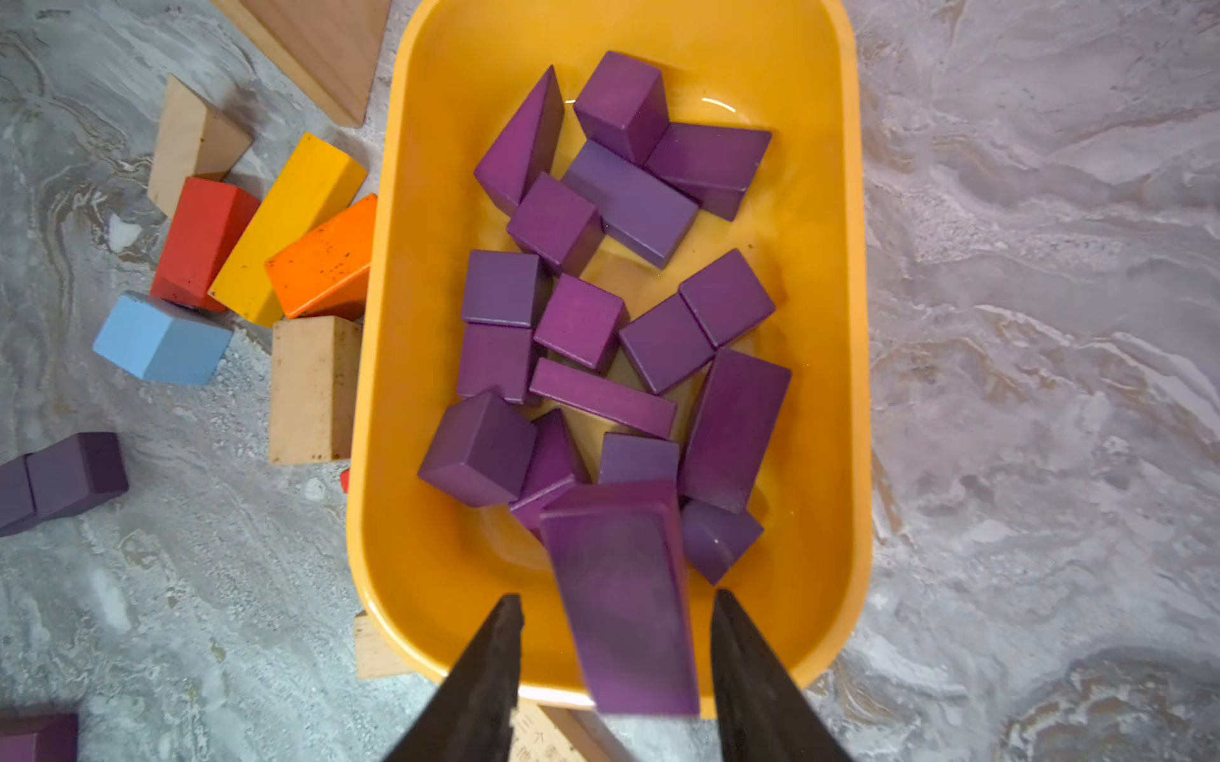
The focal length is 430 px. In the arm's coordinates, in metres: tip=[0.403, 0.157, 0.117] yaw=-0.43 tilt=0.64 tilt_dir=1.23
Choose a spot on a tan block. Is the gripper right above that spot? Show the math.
Tan block: pixel (315, 345)
Going straight down, the gripper lands at: (627, 533)
Gap right in the picture ≈ -0.134 m
Gap up in the picture ≈ 0.076 m
Picture right, in the arm's axes = (cos(yaw), sin(yaw)) = (cos(-0.43), sin(-0.43)) = (0.909, -0.417)
Picture up, in the arm's axes = (-sin(yaw), cos(yaw)) = (0.417, 0.909)
Move = gap right * picture right + gap up * picture up = -0.134 * (0.909, -0.417) + 0.076 * (0.417, 0.909) = (-0.090, 0.125) m
Goal = tip + move = (0.403, 0.157) + (-0.090, 0.125) = (0.313, 0.282) m
Distance to move = sqrt((-0.090)^2 + 0.125^2) = 0.154 m
Lined up (within 0.02 m)? 0.154 >= 0.02, so no
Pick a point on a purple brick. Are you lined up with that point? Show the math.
Purple brick: pixel (705, 160)
Going straight down, the gripper lands at: (627, 533)
Gap right in the picture ≈ 0.037 m
Gap up in the picture ≈ 0.154 m
Picture right, in the arm's axes = (cos(yaw), sin(yaw)) = (cos(-0.43), sin(-0.43)) = (0.909, -0.417)
Picture up, in the arm's axes = (-sin(yaw), cos(yaw)) = (0.417, 0.909)
Move = gap right * picture right + gap up * picture up = 0.037 * (0.909, -0.417) + 0.154 * (0.417, 0.909) = (0.098, 0.125) m
Goal = tip + move = (0.403, 0.157) + (0.098, 0.125) = (0.501, 0.282) m
Distance to move = sqrt(0.098^2 + 0.125^2) = 0.159 m
Lined up (within 0.02 m)? 0.159 >= 0.02, so no
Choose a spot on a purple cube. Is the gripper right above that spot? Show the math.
Purple cube: pixel (476, 461)
Going straight down, the gripper lands at: (627, 533)
Gap right in the picture ≈ -0.053 m
Gap up in the picture ≈ 0.031 m
Picture right, in the arm's axes = (cos(yaw), sin(yaw)) = (cos(-0.43), sin(-0.43)) = (0.909, -0.417)
Picture up, in the arm's axes = (-sin(yaw), cos(yaw)) = (0.417, 0.909)
Move = gap right * picture right + gap up * picture up = -0.053 * (0.909, -0.417) + 0.031 * (0.417, 0.909) = (-0.035, 0.050) m
Goal = tip + move = (0.403, 0.157) + (-0.035, 0.050) = (0.368, 0.207) m
Distance to move = sqrt((-0.035)^2 + 0.050^2) = 0.061 m
Lined up (within 0.02 m)? 0.061 >= 0.02, so no
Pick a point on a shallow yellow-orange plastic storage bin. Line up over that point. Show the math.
Shallow yellow-orange plastic storage bin: pixel (756, 61)
Going straight down, the gripper lands at: (627, 533)
Gap right in the picture ≈ 0.057 m
Gap up in the picture ≈ 0.187 m
Picture right, in the arm's axes = (cos(yaw), sin(yaw)) = (cos(-0.43), sin(-0.43)) = (0.909, -0.417)
Picture up, in the arm's axes = (-sin(yaw), cos(yaw)) = (0.417, 0.909)
Move = gap right * picture right + gap up * picture up = 0.057 * (0.909, -0.417) + 0.187 * (0.417, 0.909) = (0.130, 0.146) m
Goal = tip + move = (0.403, 0.157) + (0.130, 0.146) = (0.533, 0.303) m
Distance to move = sqrt(0.130^2 + 0.146^2) = 0.195 m
Lined up before moving (within 0.02 m)? 0.195 >= 0.02, so no
